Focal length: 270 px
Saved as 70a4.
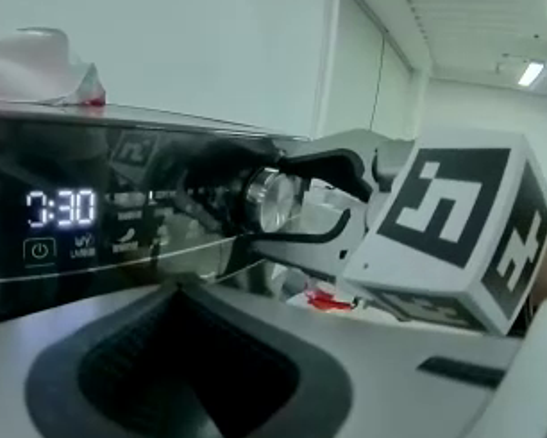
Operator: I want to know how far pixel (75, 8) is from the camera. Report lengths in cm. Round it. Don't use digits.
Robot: Sixty centimetres
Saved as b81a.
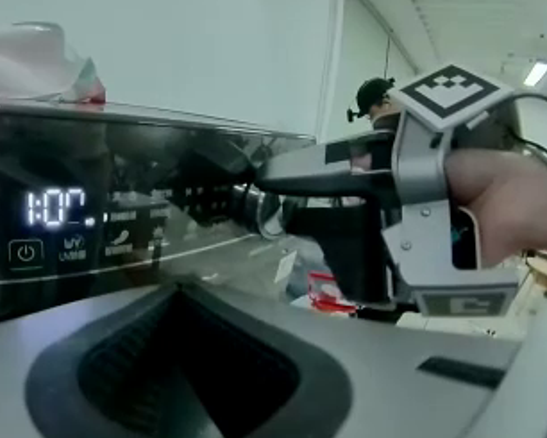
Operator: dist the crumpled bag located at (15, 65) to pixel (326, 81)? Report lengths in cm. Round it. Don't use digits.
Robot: Two hundred thirty-eight centimetres
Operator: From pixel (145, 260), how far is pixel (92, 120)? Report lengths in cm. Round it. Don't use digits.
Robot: Ten centimetres
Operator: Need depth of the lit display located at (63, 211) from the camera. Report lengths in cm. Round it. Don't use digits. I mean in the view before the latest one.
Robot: Twelve centimetres
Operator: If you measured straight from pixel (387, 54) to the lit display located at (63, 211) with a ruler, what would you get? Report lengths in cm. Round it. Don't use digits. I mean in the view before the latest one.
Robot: Four hundred forty-one centimetres
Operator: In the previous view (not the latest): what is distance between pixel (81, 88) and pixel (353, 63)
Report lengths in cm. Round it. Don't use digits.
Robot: Three hundred sixteen centimetres
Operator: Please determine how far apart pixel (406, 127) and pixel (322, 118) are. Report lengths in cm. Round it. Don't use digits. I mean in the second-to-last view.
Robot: Three hundred four centimetres
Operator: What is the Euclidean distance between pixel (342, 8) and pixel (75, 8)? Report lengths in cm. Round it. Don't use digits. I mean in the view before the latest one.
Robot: Two hundred sixty centimetres
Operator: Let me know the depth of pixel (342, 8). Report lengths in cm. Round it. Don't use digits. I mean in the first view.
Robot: Two hundred twenty-nine centimetres
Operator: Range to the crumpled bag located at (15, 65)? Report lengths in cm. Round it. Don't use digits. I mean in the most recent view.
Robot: Fourteen centimetres
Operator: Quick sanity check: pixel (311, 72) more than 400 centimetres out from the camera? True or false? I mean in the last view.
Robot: False
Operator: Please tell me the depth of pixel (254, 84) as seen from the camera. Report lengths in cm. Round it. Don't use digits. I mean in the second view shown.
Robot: One hundred fifty-three centimetres
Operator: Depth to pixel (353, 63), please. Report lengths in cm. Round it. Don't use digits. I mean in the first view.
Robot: Two hundred seventy-four centimetres
